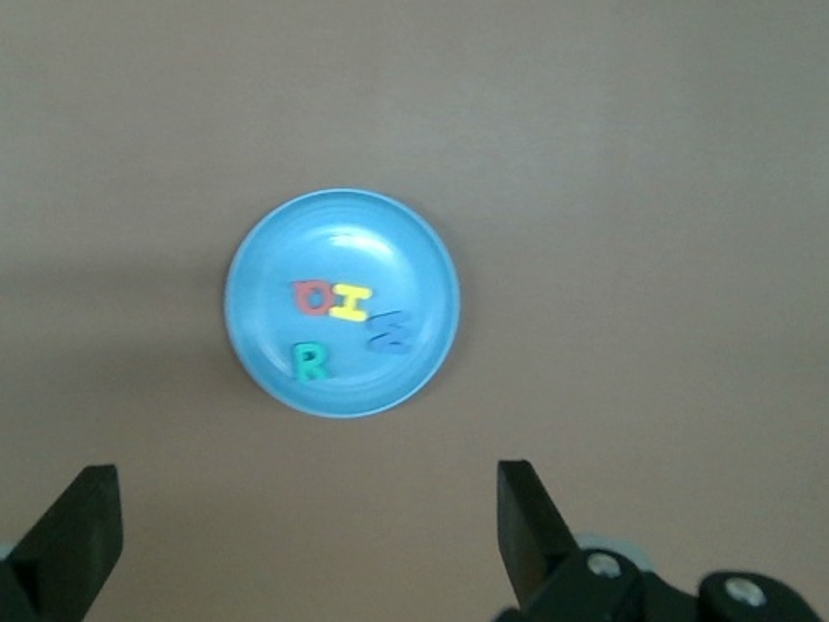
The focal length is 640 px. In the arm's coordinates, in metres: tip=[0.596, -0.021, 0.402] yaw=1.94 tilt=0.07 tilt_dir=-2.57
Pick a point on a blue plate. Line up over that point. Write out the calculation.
Blue plate: pixel (343, 288)
Spot straight below the gripper: (342, 285)
Error right in the picture ≈ 0.001 m
Error up in the picture ≈ -0.003 m
Picture right, in the arm's axes = (cos(yaw), sin(yaw)) = (cos(1.94), sin(1.94)) = (-0.361, 0.933)
Picture up, in the arm's axes = (-sin(yaw), cos(yaw)) = (-0.933, -0.361)
Move = error right · picture right + error up · picture up = 0.001 · (-0.361, 0.933) + (-0.003) · (-0.933, -0.361) = (0.002, 0.002) m
Target = tip + move = (0.596, -0.021) + (0.002, 0.002) = (0.598, -0.019) m
Distance to move = √(0.002² + 0.002²) = 0.003 m
Already lined up (within 0.02 m)? 0.003 < 0.02, so yes
